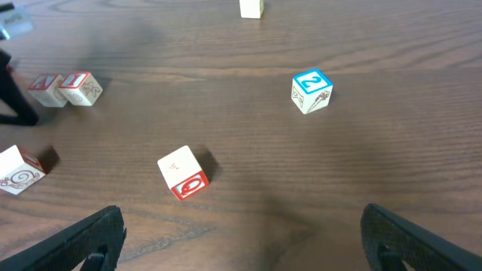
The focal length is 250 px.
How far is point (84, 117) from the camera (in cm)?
29.4
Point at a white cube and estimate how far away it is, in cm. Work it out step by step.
Location: (312, 87)
Edge pixels: (292, 98), (330, 82)
Apparent size = √((330 − 292)² + (98 − 82)²) = 41 px
True size ≈ 4.2 cm
Distance = focal length × true size / apparent size = 250 × 4.2 / 41 = 25.6 cm
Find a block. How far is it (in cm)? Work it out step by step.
Location: (181, 170)
Edge pixels: (171, 153), (194, 193)
Apparent size = √((194 − 171)² + (193 − 153)²) = 46 px
True size ≈ 4.1 cm
Distance = focal length × true size / apparent size = 250 × 4.1 / 46 = 22.3 cm
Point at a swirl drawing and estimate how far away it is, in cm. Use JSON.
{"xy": [24, 178], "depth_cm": 23.4}
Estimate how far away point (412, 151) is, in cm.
22.1
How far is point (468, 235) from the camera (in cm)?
17.8
